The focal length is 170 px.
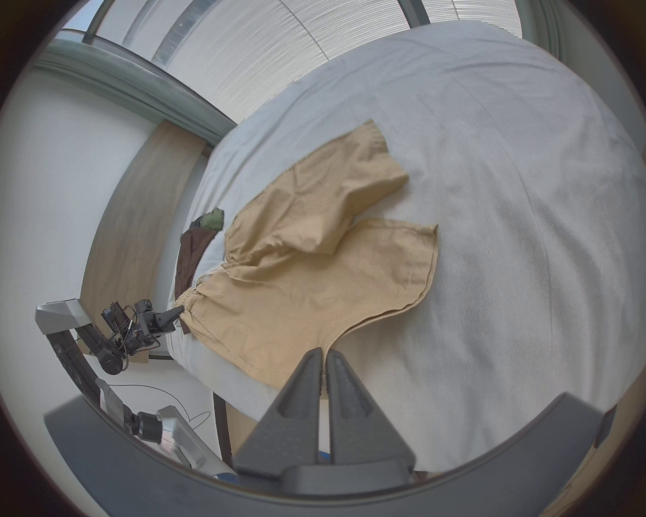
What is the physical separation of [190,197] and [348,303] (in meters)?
1.224

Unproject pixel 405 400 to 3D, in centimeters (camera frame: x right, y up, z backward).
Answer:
(10.4, -17.7, -16.7)

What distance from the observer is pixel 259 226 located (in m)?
0.385

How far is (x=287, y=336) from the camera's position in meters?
0.258

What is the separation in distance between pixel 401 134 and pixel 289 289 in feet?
1.125

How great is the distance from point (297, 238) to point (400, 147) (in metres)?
0.234

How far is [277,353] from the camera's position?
0.250 meters

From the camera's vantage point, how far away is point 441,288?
0.593ft

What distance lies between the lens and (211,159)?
3.252ft

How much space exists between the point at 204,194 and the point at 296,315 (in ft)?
2.820

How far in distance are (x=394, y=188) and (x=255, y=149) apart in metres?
0.590

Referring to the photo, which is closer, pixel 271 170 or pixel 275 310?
pixel 275 310

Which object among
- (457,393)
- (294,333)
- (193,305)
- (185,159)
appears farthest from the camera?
(185,159)

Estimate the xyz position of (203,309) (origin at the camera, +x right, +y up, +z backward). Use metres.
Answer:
(-0.254, -0.108, -0.317)

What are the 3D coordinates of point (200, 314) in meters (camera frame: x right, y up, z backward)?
(-0.261, -0.118, -0.313)

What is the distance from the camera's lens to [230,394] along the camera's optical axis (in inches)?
12.96

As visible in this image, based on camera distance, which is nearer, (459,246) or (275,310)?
(459,246)

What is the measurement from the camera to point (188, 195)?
0.923 m

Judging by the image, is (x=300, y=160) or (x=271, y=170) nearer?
(x=300, y=160)

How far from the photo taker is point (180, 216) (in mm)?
869

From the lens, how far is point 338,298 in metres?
0.248

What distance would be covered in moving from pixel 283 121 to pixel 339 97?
233 mm

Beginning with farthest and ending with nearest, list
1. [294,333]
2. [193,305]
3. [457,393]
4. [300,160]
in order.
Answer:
[300,160], [193,305], [294,333], [457,393]
